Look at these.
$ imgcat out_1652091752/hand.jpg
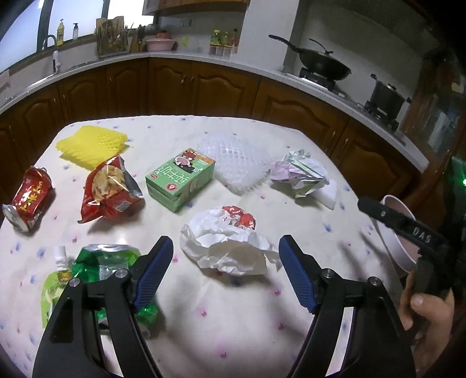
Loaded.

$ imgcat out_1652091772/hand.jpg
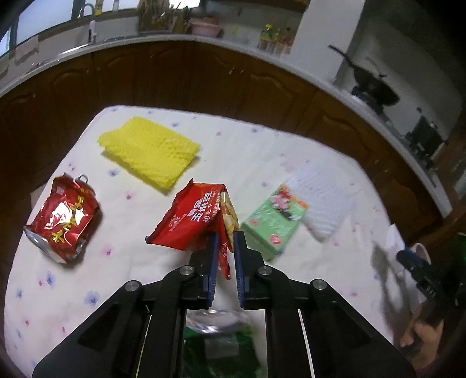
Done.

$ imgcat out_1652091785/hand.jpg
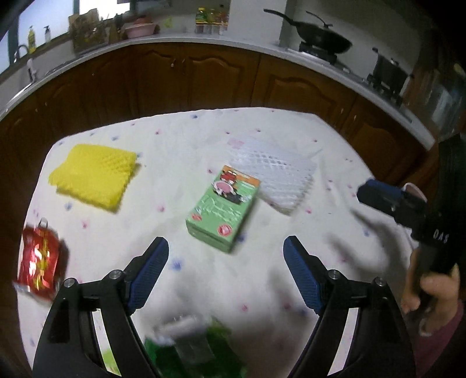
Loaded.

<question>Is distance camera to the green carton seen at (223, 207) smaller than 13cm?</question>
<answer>No.</answer>
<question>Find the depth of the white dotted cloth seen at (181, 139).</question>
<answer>Somewhere near 28.1cm.</answer>
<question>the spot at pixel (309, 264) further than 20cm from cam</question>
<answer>No.</answer>
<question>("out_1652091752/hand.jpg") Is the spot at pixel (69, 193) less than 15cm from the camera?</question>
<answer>No.</answer>
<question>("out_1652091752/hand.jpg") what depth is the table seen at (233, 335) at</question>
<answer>Its depth is about 12.4cm.</answer>
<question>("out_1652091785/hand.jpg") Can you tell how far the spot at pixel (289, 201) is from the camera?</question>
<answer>Roughly 22.5cm.</answer>
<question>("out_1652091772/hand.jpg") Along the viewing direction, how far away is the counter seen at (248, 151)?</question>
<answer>The depth is 30.0cm.</answer>
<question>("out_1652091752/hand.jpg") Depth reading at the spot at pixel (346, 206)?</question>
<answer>Somewhere near 27.5cm.</answer>
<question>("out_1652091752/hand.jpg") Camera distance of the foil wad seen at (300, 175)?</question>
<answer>23.1cm, roughly.</answer>
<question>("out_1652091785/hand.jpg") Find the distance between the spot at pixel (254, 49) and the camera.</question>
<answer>The spot at pixel (254, 49) sits about 60.1cm away.</answer>
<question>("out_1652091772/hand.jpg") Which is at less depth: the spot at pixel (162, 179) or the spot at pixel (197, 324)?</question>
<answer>Looks like the spot at pixel (197, 324).</answer>
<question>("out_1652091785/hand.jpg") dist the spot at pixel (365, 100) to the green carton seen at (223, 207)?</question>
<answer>It's about 79.0cm.</answer>
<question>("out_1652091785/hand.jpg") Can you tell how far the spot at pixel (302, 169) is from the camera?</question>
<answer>Looks like 26.8cm.</answer>
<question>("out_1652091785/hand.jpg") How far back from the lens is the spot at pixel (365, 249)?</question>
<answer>19.1cm from the camera.</answer>
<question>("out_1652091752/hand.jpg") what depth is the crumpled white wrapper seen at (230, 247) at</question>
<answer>13.0cm, roughly.</answer>
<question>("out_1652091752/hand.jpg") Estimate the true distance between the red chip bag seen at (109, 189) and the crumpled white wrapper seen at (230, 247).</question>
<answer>That's roughly 13.5cm.</answer>
